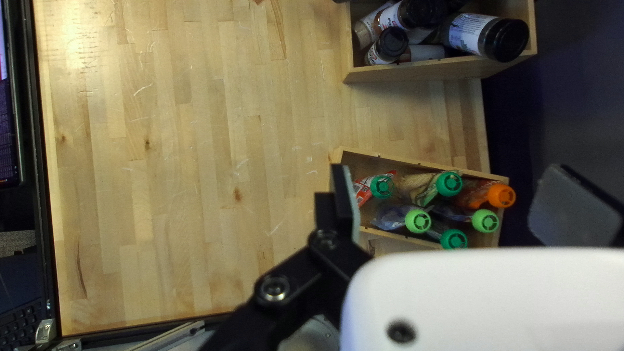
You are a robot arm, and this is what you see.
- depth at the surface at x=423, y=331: 0.07 m.
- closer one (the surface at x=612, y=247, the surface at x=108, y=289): The surface at x=612, y=247.
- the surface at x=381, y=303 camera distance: 0.08 m.
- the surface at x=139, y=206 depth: 0.58 m.
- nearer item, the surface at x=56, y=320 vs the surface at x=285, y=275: The surface at x=285, y=275.
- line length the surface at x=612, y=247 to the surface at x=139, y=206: 0.60 m.
